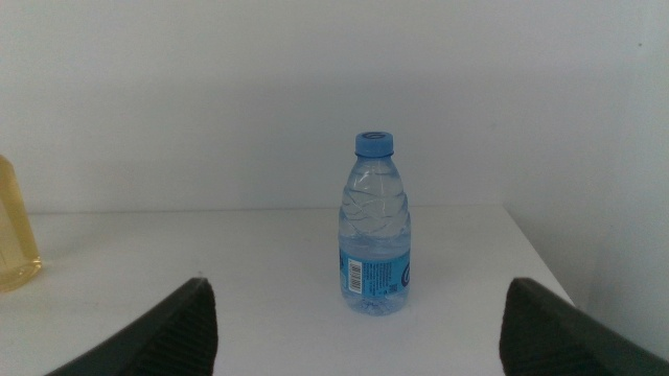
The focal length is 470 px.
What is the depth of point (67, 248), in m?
0.564
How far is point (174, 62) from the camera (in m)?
0.571
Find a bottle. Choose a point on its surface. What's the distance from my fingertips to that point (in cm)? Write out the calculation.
Where the fingertips would meet: pixel (357, 317), depth ≈ 11.9 cm
Bottle: pixel (374, 219), depth ≈ 39.3 cm
Ahead = object depth − fingertip depth = 39.3 − 11.9 = 27.4 cm
Right of the fingertips ≈ 3.2 cm
Down from the fingertips ≈ -0.7 cm
Distance = √(ahead² + right² + down²) = √(27.4² + 3.2² + (-0.7)²) = 27.6 cm
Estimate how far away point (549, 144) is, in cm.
59.8
